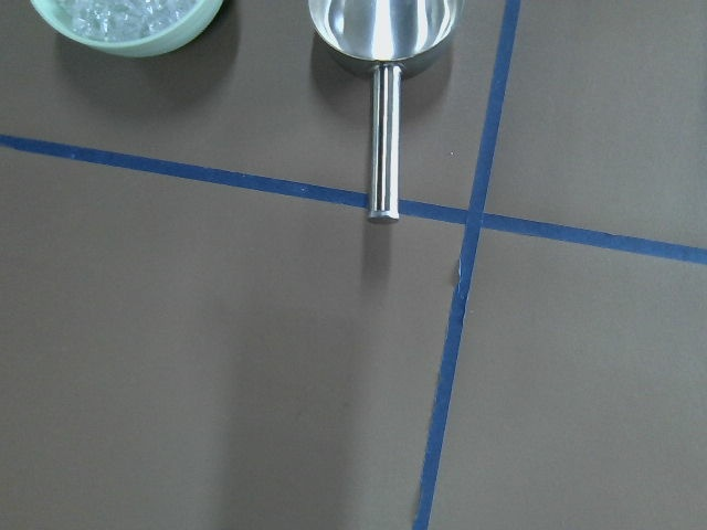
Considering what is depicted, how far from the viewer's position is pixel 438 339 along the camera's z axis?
1.109 ft

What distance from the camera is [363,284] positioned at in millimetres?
344

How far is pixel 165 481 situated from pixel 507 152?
1.052ft

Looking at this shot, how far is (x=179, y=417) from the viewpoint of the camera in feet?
1.143

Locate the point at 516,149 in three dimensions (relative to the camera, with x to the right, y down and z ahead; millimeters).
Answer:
(108, -76, 341)

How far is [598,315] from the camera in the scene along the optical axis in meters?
0.331

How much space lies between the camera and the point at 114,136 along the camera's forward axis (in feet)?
1.192

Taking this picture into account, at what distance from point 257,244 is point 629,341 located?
0.828 ft

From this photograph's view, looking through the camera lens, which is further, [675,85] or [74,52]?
[74,52]

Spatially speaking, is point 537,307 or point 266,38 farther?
point 266,38

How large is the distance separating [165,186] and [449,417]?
0.821ft

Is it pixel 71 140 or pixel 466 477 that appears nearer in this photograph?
pixel 466 477

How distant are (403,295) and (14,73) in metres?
0.325

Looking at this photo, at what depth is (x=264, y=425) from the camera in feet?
1.128

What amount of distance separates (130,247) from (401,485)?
0.804ft

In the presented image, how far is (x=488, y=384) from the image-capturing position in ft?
1.095

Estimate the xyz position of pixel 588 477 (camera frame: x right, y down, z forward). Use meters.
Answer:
(0.149, 0.137, 0.326)

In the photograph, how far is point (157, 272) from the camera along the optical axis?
355mm

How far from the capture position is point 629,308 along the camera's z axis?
0.330 metres

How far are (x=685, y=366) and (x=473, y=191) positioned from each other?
0.175 meters

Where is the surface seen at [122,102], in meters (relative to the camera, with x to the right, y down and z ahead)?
(-0.166, -0.115, 0.364)
